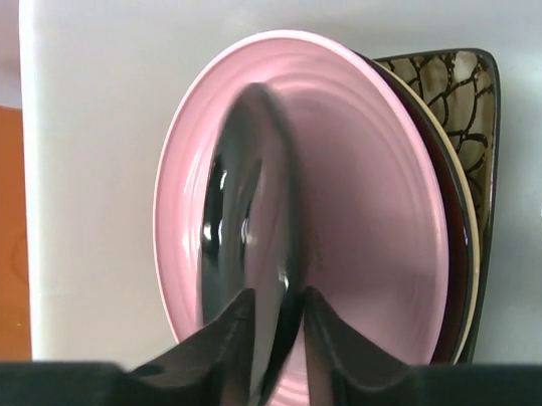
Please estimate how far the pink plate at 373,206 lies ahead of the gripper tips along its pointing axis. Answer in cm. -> ~4.1 cm
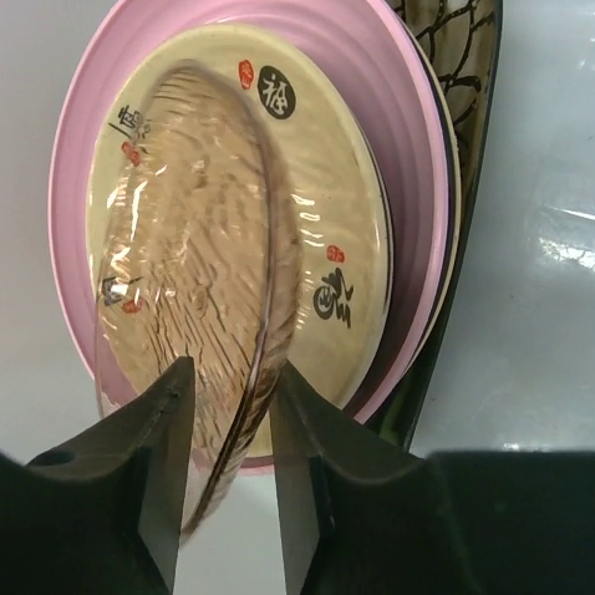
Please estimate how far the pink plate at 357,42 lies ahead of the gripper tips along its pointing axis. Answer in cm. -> ~6.8 cm
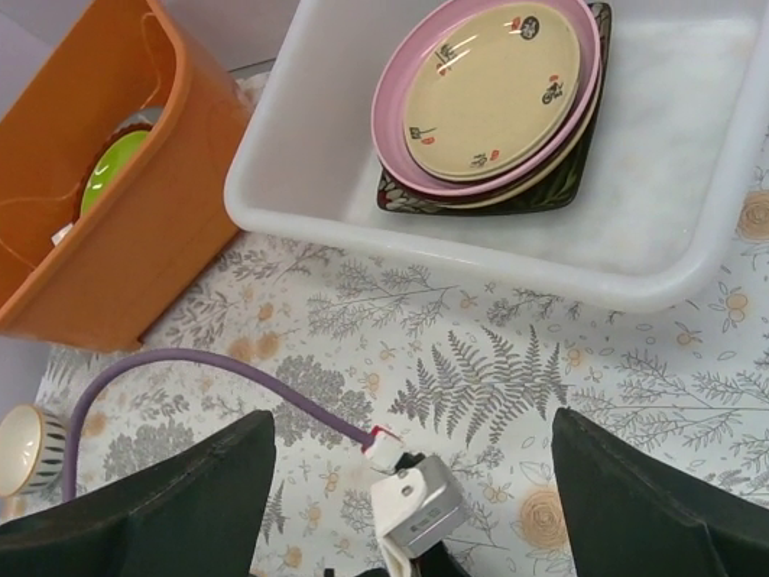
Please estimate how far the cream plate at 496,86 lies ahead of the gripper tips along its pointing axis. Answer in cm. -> ~37.6 cm
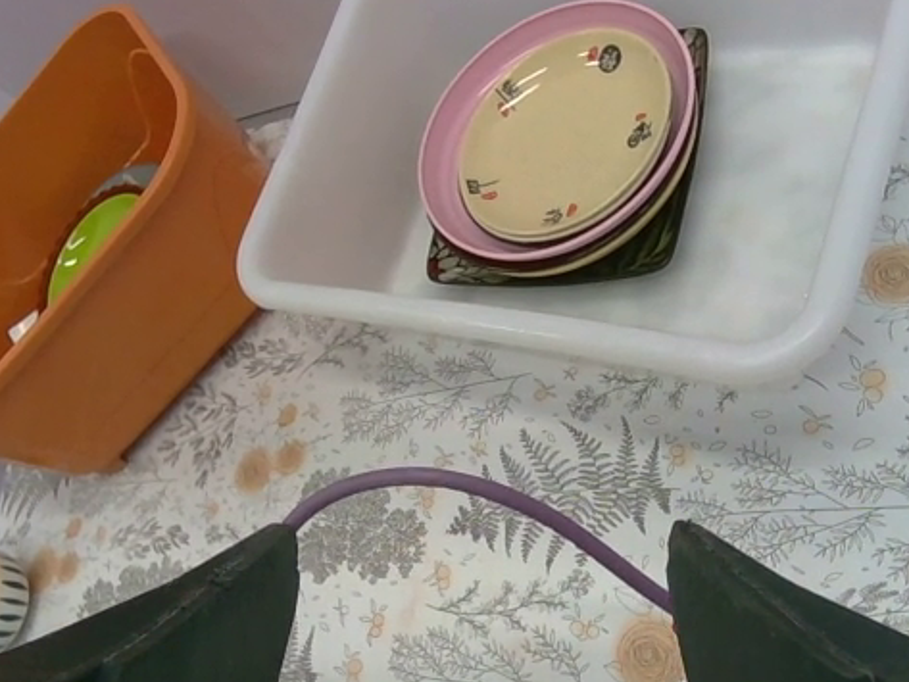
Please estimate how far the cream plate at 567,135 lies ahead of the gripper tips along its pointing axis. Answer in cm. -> ~39.6 cm
